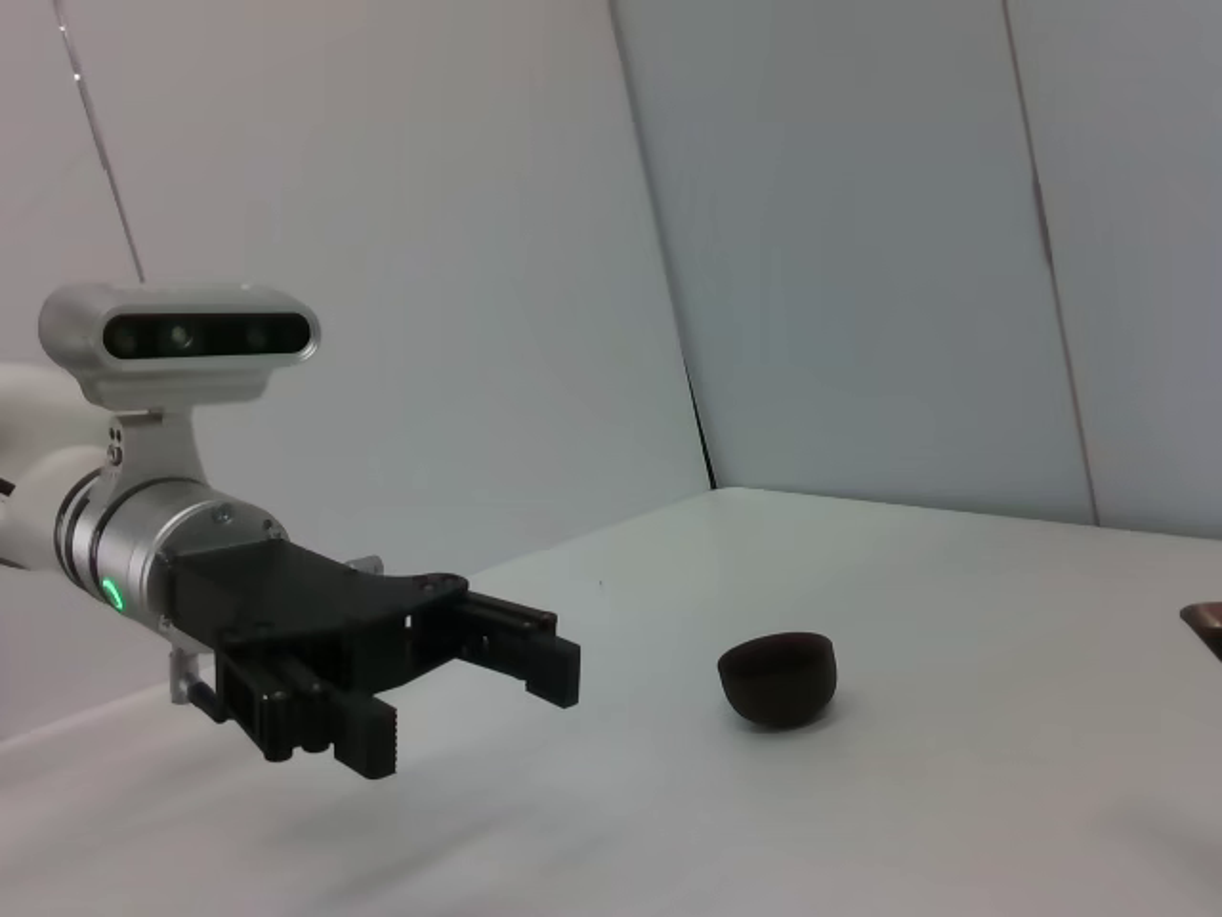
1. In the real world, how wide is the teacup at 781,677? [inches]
1.9 inches.
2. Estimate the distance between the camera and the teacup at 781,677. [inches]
19.1 inches.
